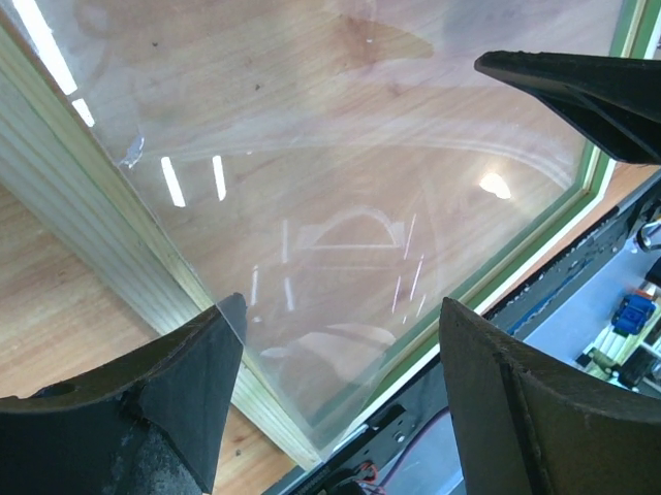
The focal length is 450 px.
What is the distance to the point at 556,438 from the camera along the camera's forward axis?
0.219ft

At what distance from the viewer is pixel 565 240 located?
0.445m

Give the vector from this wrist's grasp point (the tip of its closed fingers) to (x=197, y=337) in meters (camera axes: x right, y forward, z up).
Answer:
(-0.034, -0.047, -0.002)

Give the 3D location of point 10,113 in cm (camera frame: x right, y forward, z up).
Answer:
(-6.8, 9.7, 2.9)

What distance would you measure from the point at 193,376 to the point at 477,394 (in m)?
0.065

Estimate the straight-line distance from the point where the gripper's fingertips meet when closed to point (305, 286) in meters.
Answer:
0.074

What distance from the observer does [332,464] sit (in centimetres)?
36.5

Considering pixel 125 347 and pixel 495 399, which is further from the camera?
pixel 125 347

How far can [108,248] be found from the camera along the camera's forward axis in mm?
127

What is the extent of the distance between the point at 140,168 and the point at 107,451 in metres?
0.097

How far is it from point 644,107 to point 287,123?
0.382 feet

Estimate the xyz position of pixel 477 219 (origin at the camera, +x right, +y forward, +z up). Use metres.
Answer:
(0.099, 0.298, 0.019)

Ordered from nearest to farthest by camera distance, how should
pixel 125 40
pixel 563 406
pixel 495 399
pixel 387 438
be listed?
pixel 563 406, pixel 495 399, pixel 125 40, pixel 387 438

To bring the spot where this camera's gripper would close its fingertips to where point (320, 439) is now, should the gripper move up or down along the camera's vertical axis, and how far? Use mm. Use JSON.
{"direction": "down", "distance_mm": 108}

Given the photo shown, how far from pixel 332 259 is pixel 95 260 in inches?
4.63

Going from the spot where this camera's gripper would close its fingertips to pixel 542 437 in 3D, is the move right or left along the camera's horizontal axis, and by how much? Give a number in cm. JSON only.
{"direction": "right", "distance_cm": 3.1}

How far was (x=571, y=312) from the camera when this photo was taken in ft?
2.080

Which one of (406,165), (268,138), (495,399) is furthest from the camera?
(406,165)

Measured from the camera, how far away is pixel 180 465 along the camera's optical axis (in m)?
0.089

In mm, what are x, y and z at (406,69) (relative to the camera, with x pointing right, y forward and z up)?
(32, 185, 74)

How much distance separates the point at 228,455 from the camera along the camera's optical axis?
26.3 cm

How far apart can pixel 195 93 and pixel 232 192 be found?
0.039 metres

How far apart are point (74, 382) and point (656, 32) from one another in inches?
13.81

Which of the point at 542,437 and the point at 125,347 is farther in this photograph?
the point at 125,347

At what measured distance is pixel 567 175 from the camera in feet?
1.168

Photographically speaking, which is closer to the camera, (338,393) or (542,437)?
(542,437)

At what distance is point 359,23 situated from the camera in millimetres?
159
